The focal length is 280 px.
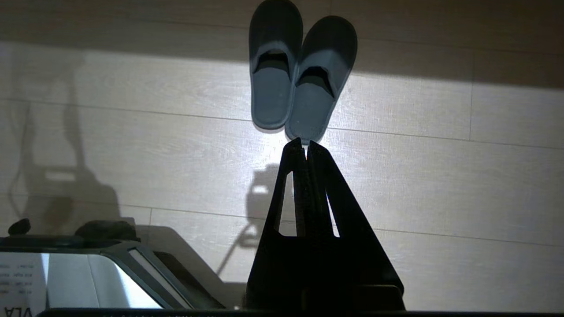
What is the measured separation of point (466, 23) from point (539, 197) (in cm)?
38.5

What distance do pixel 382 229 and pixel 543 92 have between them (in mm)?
436

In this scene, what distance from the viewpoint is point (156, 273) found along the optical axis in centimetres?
37.4

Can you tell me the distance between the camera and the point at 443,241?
1.851 feet

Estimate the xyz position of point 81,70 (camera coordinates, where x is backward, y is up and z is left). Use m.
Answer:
(-0.594, 0.187, 0.426)

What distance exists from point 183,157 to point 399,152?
0.44m

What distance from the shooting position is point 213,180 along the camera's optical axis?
57.9cm

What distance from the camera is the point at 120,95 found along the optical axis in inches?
23.23

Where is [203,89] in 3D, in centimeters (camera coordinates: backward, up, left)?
(-58.9, 14.5, 16.6)

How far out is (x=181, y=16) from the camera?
59.6 centimetres

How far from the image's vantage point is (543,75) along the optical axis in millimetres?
577

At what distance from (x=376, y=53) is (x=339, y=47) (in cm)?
10.3

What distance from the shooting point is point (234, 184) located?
1.895 ft

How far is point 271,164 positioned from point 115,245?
305 mm

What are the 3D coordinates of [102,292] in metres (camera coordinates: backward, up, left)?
(-0.329, -0.156, 0.213)

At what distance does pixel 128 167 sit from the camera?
582 mm

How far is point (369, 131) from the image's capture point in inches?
22.79

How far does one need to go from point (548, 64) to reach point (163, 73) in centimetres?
79.6
